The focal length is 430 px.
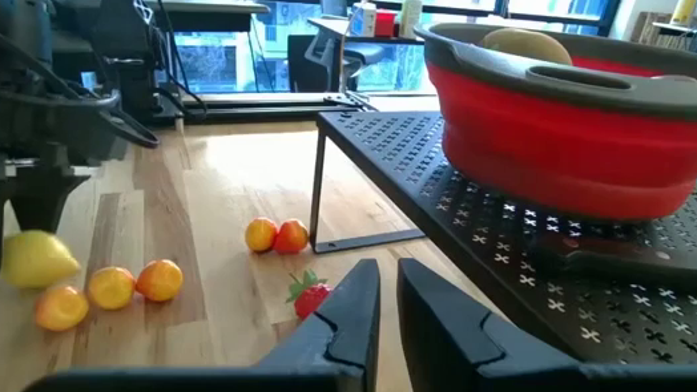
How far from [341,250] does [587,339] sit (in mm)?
290

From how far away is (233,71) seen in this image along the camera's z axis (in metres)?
3.535

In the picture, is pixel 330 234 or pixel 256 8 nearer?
pixel 330 234

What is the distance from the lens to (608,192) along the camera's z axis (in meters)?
0.200

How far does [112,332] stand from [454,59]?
28.9 centimetres

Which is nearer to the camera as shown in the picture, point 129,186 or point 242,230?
point 242,230

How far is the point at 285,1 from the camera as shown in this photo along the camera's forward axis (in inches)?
136.19

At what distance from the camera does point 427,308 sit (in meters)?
0.077

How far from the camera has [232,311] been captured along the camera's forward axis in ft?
1.091

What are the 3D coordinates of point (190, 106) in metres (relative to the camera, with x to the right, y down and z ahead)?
(-0.267, -0.151, 0.733)

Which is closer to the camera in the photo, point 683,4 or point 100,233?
point 100,233

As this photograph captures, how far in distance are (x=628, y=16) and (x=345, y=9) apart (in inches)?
107.67

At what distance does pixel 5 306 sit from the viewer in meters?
0.317

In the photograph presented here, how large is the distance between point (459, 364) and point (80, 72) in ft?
3.498

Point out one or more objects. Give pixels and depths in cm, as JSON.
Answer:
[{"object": "red bowl", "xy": [571, 108], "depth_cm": 17.1}, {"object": "perforated rack", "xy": [504, 227], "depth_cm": 20.9}]

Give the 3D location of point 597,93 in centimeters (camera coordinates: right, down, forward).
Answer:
(9.1, -3.7, 15.6)

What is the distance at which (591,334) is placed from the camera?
148 mm

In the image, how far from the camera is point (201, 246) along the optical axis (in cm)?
40.8
